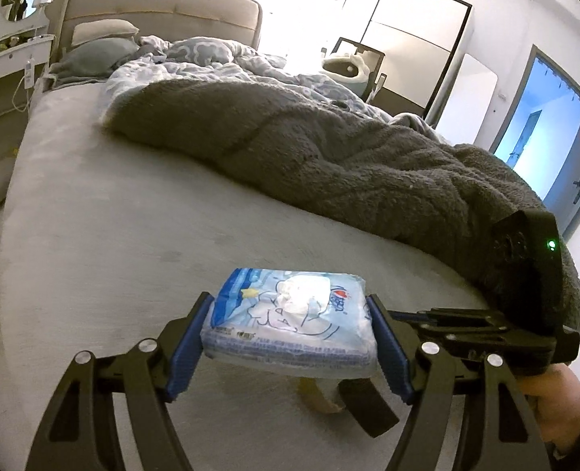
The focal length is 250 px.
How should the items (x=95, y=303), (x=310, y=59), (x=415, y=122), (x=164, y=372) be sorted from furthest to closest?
(x=310, y=59), (x=415, y=122), (x=95, y=303), (x=164, y=372)

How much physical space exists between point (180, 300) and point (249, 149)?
0.178 m

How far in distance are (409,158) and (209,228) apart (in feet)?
1.057

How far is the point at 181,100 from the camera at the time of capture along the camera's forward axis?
23.7cm

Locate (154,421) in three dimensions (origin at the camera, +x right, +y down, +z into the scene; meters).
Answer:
(-0.033, 0.046, 0.042)

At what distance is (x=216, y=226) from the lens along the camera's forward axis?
0.223 meters

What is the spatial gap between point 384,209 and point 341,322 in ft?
0.689

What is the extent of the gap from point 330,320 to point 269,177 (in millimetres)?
206

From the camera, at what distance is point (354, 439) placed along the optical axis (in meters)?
0.114

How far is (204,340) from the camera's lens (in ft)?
0.299

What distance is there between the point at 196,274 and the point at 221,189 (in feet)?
0.394

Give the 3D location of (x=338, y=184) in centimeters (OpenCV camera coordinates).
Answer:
(5.4, -5.8, 27.4)

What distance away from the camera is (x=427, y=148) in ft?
1.211

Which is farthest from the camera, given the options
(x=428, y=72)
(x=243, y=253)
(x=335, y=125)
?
(x=428, y=72)

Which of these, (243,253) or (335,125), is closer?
(243,253)

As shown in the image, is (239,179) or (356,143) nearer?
(239,179)

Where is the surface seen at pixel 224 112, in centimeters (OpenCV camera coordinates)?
(-7.3, -13.7, 24.6)

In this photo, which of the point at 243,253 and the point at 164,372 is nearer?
the point at 164,372

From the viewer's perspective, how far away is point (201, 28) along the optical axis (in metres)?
1.113

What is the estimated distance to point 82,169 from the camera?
21.8 centimetres

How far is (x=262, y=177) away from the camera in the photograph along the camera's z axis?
10.70 inches

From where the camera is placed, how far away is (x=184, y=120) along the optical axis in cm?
24.8

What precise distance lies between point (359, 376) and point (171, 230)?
18.7 cm
